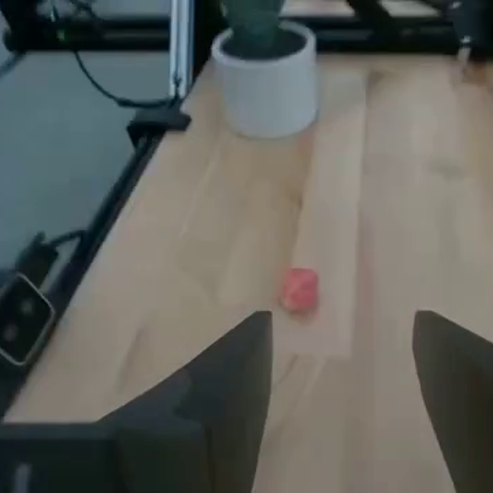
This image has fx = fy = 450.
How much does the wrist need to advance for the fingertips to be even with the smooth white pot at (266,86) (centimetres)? It's 31.1 cm.
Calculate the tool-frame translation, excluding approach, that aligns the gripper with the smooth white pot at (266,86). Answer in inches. It's 1.8 in left and 2.0 in up in the gripper's frame.
